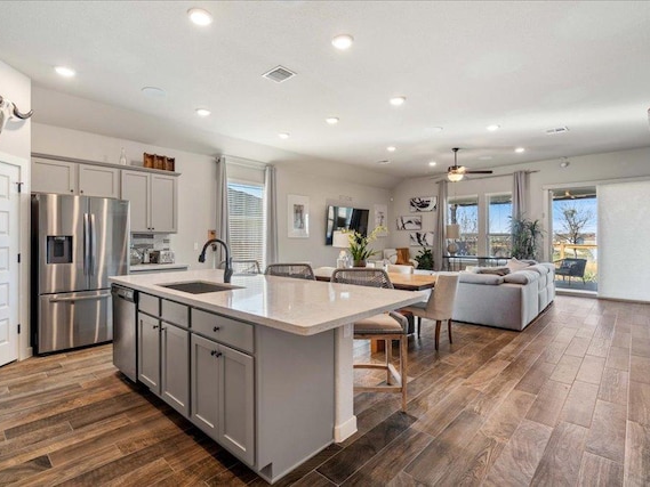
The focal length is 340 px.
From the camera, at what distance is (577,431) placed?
2239 mm

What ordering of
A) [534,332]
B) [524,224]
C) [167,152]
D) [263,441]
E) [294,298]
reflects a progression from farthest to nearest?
1. [524,224]
2. [167,152]
3. [534,332]
4. [294,298]
5. [263,441]

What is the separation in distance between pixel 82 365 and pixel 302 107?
374 cm

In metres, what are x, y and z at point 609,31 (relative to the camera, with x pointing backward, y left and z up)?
(-2.71, -2.22, 1.66)

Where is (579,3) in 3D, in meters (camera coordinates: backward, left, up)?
(-2.39, -1.75, 1.65)

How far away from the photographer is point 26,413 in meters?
2.44

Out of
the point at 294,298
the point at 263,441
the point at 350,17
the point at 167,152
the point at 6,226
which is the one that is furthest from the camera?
the point at 167,152

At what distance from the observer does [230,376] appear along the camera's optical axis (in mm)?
1803

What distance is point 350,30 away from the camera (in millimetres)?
2700

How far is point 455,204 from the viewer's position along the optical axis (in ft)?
29.8

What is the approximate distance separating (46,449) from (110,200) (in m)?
2.84

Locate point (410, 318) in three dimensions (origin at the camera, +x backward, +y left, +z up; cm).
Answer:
(-418, -104, -91)

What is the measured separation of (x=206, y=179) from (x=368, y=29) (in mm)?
4072

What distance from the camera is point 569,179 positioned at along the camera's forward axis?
24.1 ft

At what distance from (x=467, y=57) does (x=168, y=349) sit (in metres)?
3.46

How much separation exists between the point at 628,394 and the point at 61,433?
4.16m

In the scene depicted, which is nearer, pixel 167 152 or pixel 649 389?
pixel 649 389

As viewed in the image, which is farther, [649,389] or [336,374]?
[649,389]

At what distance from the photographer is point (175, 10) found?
245 cm

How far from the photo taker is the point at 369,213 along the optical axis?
941cm

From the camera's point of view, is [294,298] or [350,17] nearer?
[294,298]

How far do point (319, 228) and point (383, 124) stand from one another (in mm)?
3448

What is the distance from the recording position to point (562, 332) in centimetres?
455
